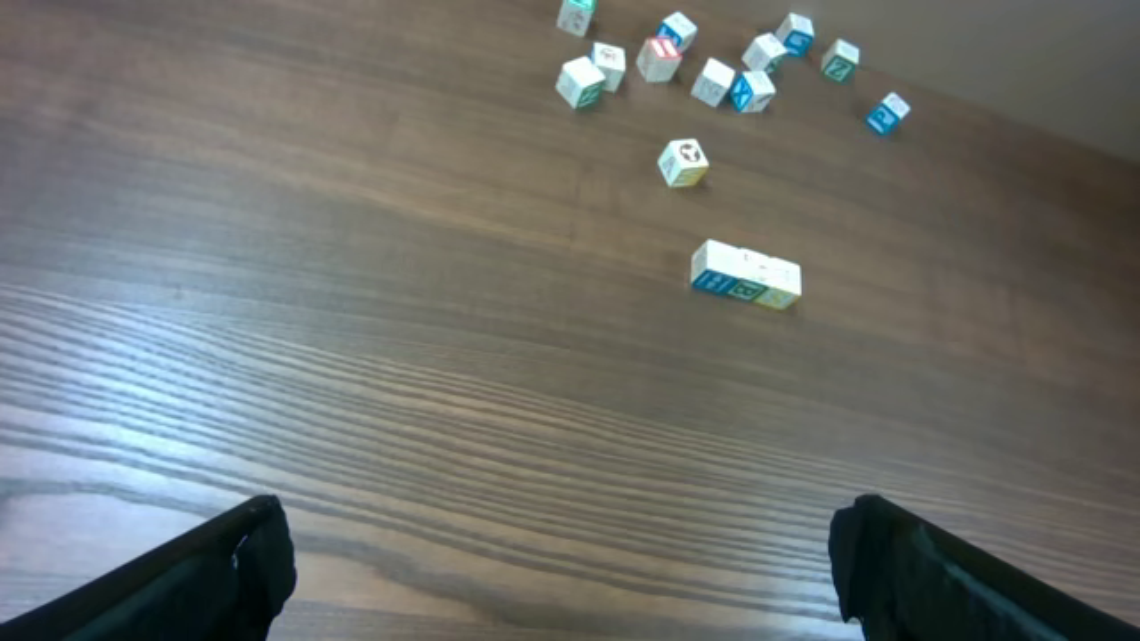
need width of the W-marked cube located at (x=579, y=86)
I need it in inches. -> About 1.7 inches.
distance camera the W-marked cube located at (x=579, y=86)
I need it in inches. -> About 20.7 inches.
